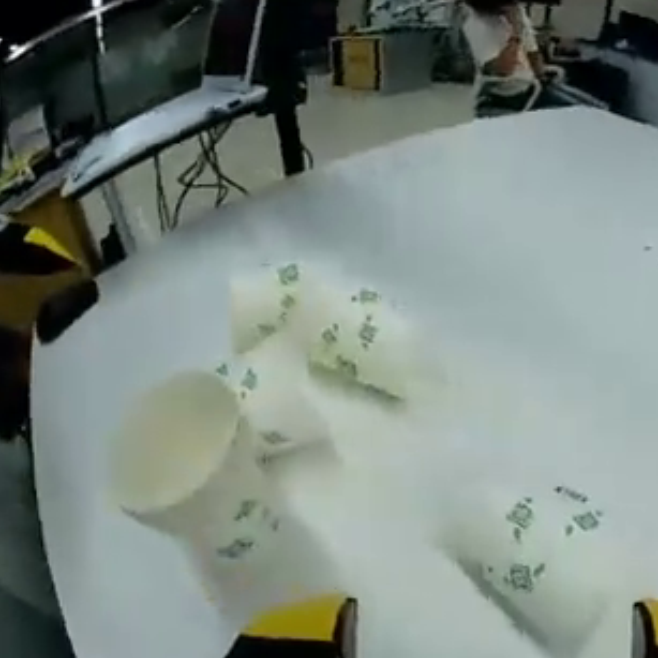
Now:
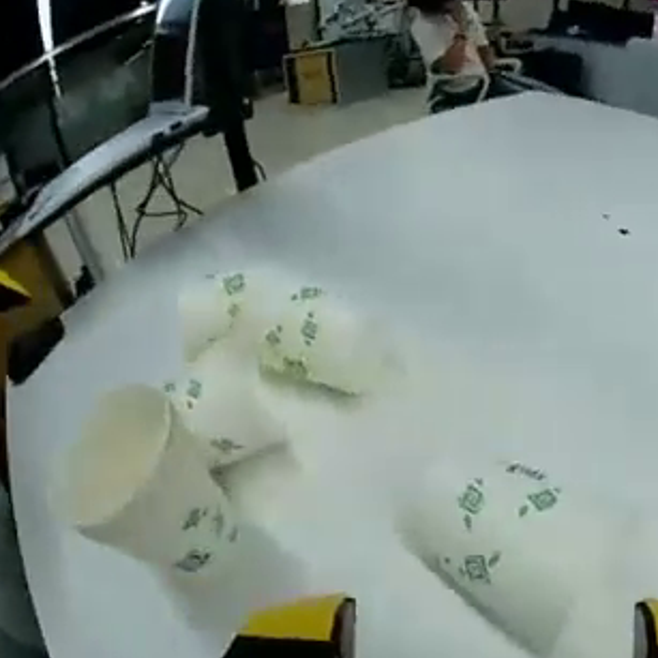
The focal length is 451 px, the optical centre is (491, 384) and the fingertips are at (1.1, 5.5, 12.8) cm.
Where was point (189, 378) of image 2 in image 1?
[246, 368]
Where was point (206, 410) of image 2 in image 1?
[260, 402]
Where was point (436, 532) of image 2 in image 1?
[481, 542]
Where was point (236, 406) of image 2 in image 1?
[287, 400]
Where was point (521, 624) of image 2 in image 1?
[553, 633]
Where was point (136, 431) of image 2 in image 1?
[196, 423]
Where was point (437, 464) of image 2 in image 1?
[480, 475]
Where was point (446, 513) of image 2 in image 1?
[494, 525]
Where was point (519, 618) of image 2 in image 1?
[552, 627]
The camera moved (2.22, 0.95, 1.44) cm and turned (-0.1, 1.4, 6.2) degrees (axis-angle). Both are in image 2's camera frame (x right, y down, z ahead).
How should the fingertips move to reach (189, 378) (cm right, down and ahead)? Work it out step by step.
Match in image 1: (246, 368)
Lens distortion: too large to triangulate
Depth ~ 21.1 cm
Right of the camera ~ -16.8 cm
Down from the camera ~ -0.4 cm
From the fingertips = (right, down, depth) - fingertips = (-16.8, -0.4, 21.1) - (1.1, 5.5, 12.8) = (-17.9, -5.9, 8.3) cm
Between the fingers? no
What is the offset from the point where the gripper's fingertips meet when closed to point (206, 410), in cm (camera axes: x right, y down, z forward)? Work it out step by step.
Match in image 1: (260, 402)
Lens distortion: too large to triangulate
Depth ~ 20.7 cm
Right of the camera ~ -15.2 cm
Down from the camera ~ 1.4 cm
From the fingertips = (right, down, depth) - fingertips = (-15.2, 1.4, 20.7) - (1.1, 5.5, 12.8) = (-16.3, -4.1, 7.9) cm
Between the fingers? no
